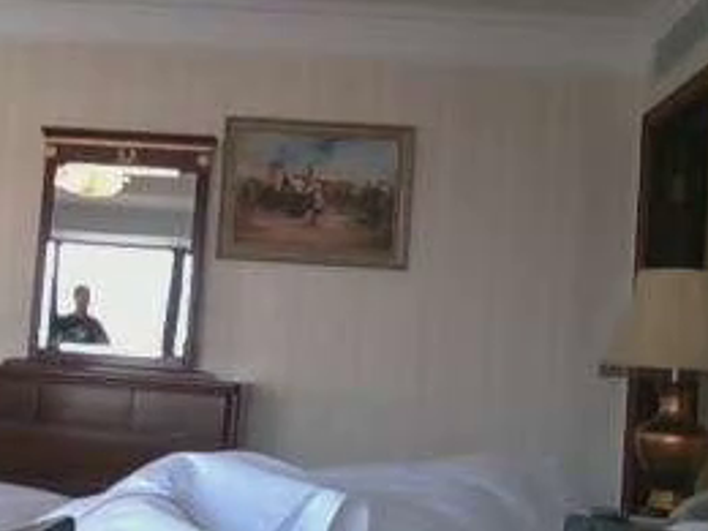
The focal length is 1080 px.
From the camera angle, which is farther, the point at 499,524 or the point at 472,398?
the point at 472,398

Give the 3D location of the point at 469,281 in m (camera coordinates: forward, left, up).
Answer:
(4.373, -0.457, -0.065)

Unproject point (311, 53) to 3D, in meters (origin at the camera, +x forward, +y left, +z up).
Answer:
(4.436, 0.180, 0.874)

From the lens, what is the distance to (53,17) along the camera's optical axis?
4.403 m

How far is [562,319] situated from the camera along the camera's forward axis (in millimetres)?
4370

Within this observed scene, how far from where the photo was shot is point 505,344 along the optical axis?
435.3cm

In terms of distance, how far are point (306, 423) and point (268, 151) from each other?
3.657ft

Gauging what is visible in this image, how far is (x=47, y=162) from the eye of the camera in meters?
4.307

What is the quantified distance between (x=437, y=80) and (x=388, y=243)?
27.61 inches

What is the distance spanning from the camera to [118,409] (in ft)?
12.546

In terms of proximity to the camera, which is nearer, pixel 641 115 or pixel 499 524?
pixel 499 524

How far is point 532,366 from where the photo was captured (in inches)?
171.17

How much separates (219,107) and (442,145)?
36.41 inches

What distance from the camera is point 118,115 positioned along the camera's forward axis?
4.380 m

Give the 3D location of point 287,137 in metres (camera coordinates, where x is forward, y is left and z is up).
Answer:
(4.393, 0.278, 0.523)

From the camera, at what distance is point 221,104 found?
4.403 m

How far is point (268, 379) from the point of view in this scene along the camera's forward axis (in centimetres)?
430.6

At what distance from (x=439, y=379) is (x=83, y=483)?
1.460 metres

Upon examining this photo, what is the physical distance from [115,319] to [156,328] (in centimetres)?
17.0

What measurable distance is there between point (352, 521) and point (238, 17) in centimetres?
351.9
